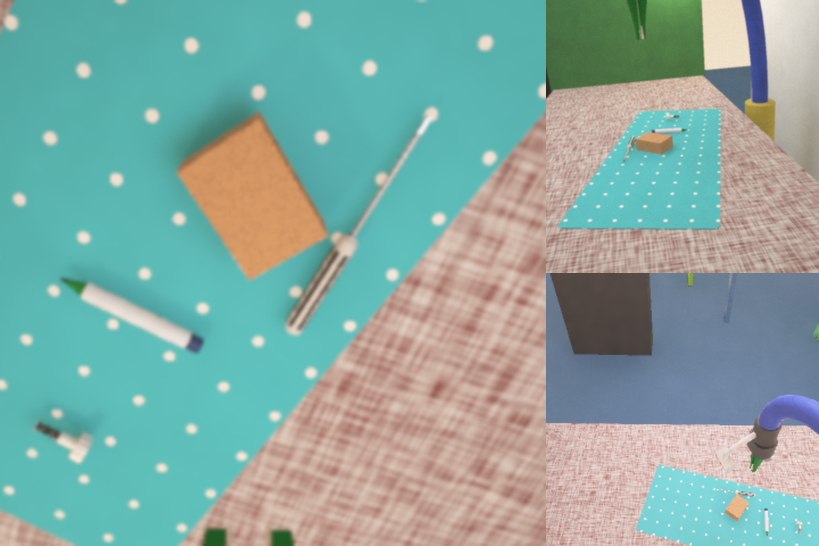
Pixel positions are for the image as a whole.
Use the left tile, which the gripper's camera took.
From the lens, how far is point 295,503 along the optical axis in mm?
431

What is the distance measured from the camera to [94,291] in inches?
13.95

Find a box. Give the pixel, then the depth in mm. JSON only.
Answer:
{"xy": [253, 198], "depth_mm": 315}

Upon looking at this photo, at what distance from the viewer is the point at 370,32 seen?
0.31 meters

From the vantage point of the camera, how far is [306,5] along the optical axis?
1.013 ft

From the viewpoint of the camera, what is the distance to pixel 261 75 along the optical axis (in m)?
0.32

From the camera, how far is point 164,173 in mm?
338

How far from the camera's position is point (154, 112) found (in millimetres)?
326

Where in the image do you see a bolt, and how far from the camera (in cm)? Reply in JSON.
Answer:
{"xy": [69, 440], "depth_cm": 39.1}

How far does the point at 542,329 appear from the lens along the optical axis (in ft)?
1.25

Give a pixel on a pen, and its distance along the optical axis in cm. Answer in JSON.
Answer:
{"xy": [136, 316], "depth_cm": 35.9}

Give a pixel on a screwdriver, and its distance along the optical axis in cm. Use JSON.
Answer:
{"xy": [338, 257], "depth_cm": 34.6}
